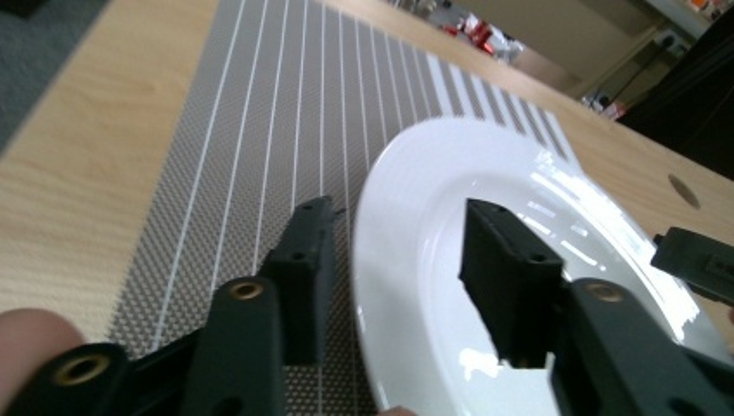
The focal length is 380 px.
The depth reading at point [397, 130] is 22.1 cm.
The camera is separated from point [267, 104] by 18.2 cm.
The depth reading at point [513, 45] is 234.4 cm.
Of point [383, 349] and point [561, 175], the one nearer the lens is point [383, 349].
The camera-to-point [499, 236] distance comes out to 8.0 cm.
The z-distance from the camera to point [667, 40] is 159.3 cm.
